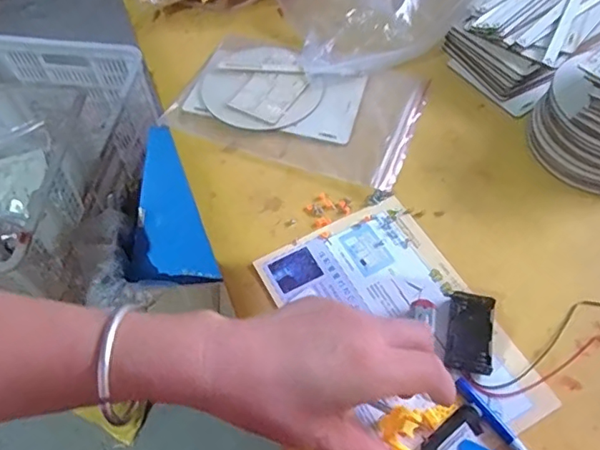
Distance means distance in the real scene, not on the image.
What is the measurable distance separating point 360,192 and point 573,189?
18.8cm

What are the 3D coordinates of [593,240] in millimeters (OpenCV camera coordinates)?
(243, 13, 448)

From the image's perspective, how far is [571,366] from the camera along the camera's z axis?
1.284ft

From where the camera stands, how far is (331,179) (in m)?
0.491

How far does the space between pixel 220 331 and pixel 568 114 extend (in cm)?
35.3

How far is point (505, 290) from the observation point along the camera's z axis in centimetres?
42.7

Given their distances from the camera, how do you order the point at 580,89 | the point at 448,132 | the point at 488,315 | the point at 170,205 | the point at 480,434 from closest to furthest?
the point at 480,434
the point at 488,315
the point at 580,89
the point at 448,132
the point at 170,205

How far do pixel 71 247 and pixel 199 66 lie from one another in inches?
21.21

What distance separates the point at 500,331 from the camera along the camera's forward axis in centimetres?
40.5

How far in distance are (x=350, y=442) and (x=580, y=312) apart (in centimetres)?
21.9

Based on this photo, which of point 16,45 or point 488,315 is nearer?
point 488,315

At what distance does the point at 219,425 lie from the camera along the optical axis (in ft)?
3.641

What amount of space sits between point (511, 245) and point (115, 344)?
1.049ft

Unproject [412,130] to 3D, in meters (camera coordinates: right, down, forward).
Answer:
(0.107, -0.090, 0.516)

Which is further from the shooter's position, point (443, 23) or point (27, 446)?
point (27, 446)

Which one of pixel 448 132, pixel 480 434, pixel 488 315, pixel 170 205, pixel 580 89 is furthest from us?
pixel 170 205

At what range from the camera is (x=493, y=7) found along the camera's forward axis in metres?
0.547

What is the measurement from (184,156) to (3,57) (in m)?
1.019

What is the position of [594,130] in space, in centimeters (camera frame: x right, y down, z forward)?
(24.7, -7.9, 45.5)

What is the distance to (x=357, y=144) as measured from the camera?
514 mm

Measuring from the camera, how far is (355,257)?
0.448 meters

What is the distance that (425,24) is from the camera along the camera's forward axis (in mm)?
565

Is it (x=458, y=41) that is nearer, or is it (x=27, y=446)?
(x=458, y=41)
